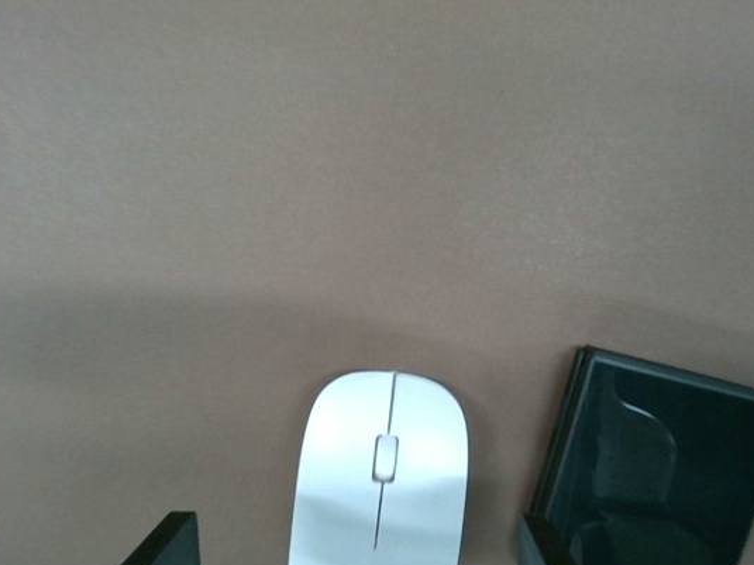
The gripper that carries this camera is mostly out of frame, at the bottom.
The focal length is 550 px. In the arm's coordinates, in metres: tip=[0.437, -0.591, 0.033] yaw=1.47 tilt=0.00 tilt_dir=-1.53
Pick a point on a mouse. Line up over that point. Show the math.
Mouse: at (381, 486)
Going straight down, the gripper lands at: (361, 533)
Error right in the picture ≈ 0.007 m
Error up in the picture ≈ 0.015 m
Picture right, in the arm's axes = (cos(yaw), sin(yaw)) = (cos(1.47), sin(1.47)) = (0.101, 0.995)
Picture up, in the arm's axes = (-sin(yaw), cos(yaw)) = (-0.995, 0.101)
Move = error right × picture right + error up × picture up = 0.007 × (0.101, 0.995) + 0.015 × (-0.995, 0.101) = (-0.014, 0.008) m
Goal = tip + move = (0.437, -0.591) + (-0.014, 0.008) = (0.423, -0.583) m
Distance to move = √((-0.014)² + 0.008²) = 0.016 m
Already lined up (within 0.02 m)? 0.016 < 0.02, so yes
